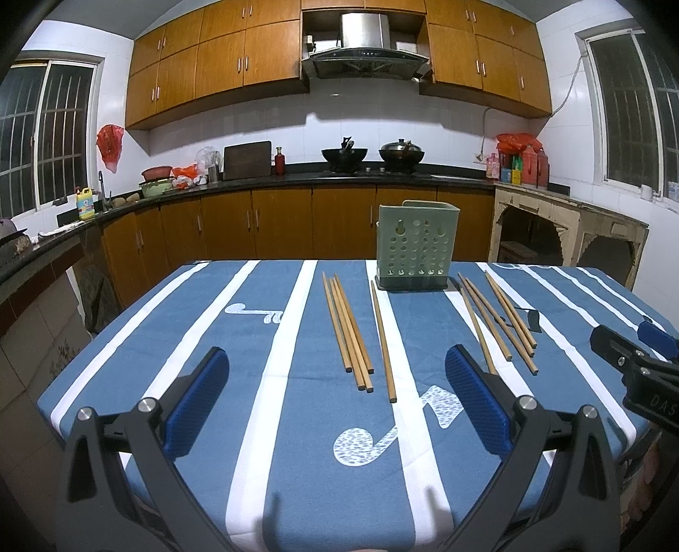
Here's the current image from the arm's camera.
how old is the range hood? i can't tell how old the range hood is from a photo.
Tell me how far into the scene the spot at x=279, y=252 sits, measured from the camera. The camera is 1.653 m from the spot at x=279, y=252.
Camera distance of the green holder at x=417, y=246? Maybe 0.409 m.
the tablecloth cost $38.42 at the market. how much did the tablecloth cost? the tablecloth cost $38.42.
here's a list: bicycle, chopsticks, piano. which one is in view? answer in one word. chopsticks
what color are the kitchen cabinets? the cabinets are brown.
